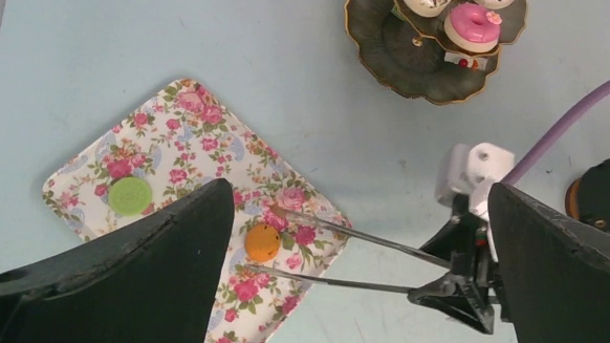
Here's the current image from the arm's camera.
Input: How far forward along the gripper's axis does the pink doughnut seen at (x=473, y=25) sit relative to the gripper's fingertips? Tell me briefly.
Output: 36.6 cm from the fingertips.
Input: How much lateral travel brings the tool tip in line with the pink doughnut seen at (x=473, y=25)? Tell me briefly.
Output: Close to 13.5 cm to the right.
